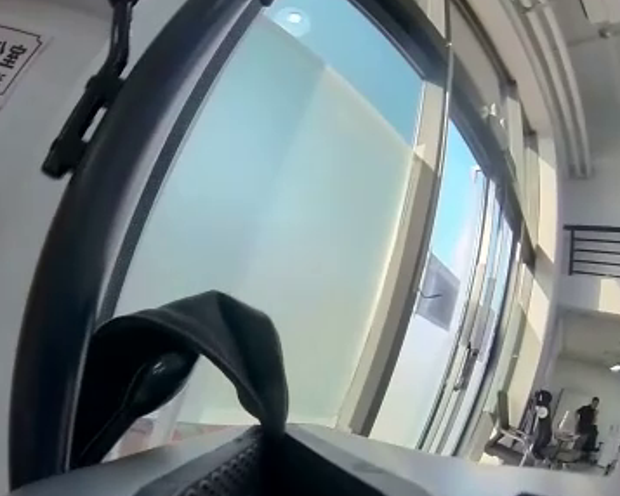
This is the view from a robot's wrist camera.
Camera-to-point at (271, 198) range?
77.1 cm.
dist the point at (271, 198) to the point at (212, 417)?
66.7 cm.
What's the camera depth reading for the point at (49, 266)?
6.9 cm.
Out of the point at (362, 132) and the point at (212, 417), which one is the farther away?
The point at (362, 132).
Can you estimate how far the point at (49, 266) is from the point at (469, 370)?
200.6 cm.
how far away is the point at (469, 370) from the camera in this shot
150.7 cm.
